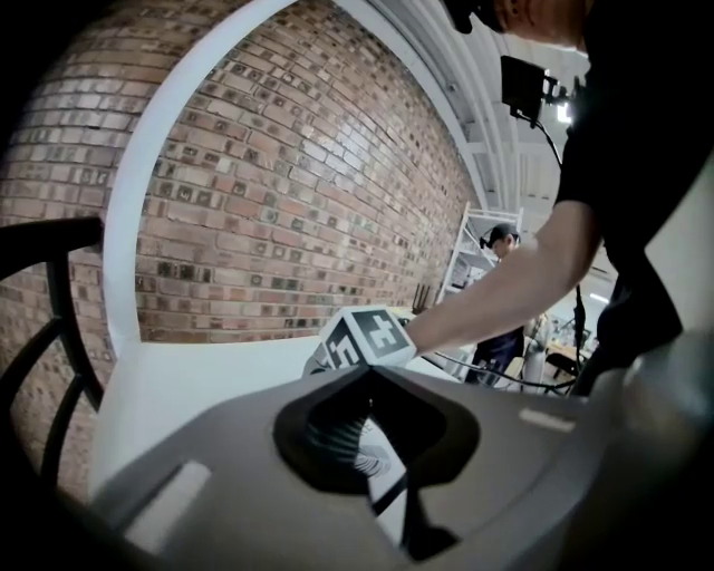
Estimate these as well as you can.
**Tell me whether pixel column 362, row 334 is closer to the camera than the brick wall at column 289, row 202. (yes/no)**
yes

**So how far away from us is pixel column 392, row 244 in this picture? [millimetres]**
1050 millimetres

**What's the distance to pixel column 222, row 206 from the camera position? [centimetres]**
42.2 centimetres

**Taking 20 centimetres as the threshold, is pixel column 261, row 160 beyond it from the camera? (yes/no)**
yes

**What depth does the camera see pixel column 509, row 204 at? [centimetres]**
237.5 centimetres

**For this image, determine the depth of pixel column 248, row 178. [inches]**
17.5 inches

